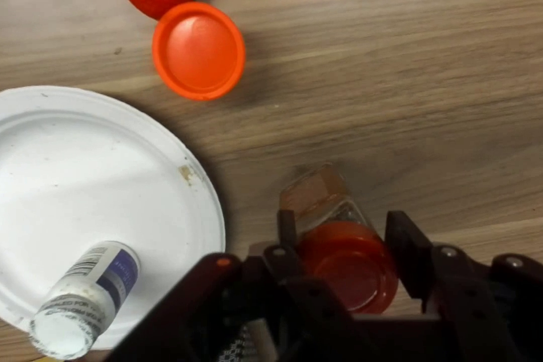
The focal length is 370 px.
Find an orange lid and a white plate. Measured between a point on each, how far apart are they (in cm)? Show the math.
Orange lid: pixel (198, 43), depth: about 20.3 cm
White plate: pixel (75, 176), depth: about 28.0 cm
Difference in the image plane: about 13.1 cm
Depth difference = 28.0 - 20.3 = 7.7 cm
Total distance = sqrt(difference in the image plane^2 + depth difference^2) = sqrt(13.1^2 + 7.7^2) = 15.2 cm
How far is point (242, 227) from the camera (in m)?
0.299
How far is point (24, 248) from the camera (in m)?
0.300
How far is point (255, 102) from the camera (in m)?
0.266
